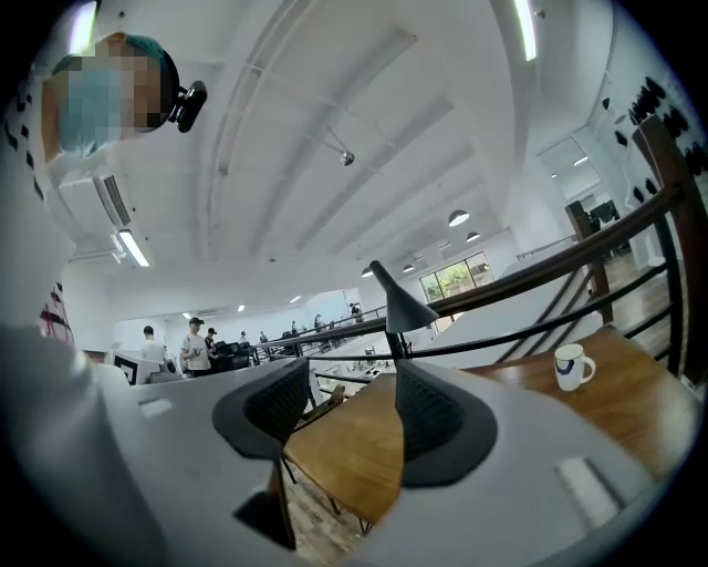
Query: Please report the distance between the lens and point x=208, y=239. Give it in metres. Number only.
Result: 3.29
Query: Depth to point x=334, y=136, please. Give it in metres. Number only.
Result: 2.19
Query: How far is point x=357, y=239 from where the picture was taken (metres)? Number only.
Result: 5.61
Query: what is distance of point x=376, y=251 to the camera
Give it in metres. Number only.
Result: 6.79
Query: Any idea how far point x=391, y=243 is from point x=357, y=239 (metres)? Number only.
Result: 1.52
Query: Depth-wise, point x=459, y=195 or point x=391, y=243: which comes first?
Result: point x=459, y=195
